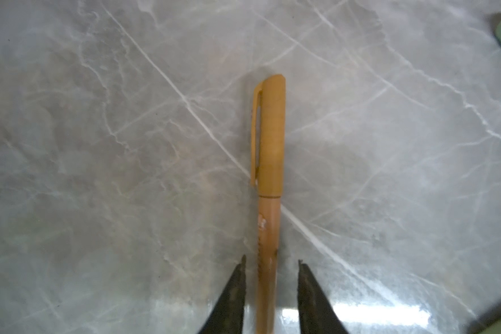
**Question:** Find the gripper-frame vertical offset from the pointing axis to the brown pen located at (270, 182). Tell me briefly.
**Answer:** About 38 mm up.

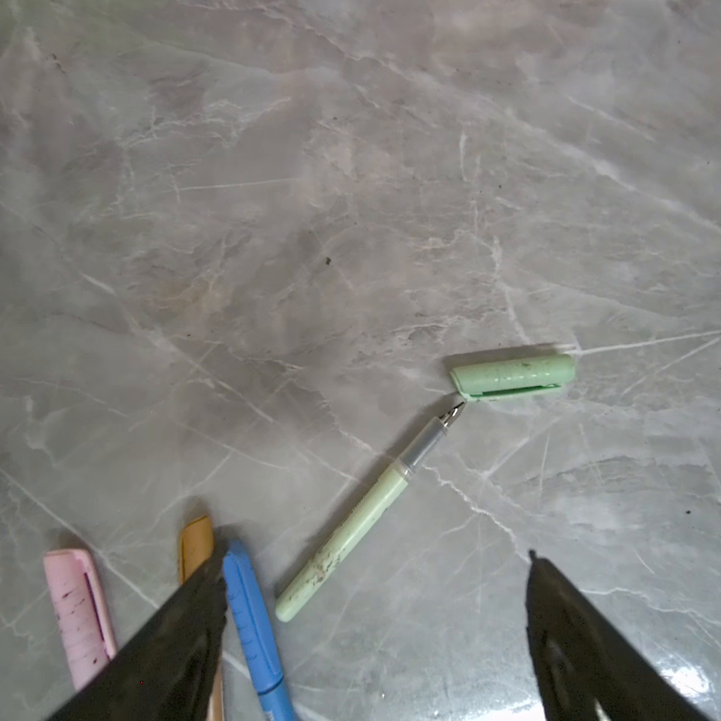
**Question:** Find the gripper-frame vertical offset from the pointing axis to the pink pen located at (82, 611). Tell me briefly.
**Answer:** About 88 mm down.

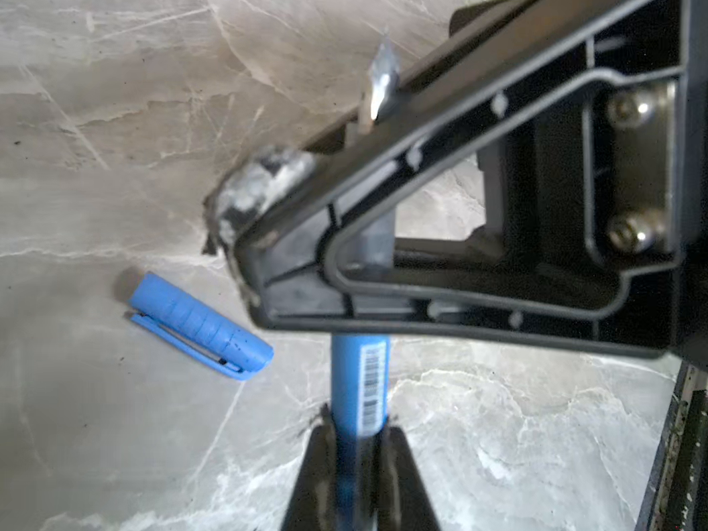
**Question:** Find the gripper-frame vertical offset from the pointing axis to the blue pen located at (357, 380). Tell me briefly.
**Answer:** About 18 mm up.

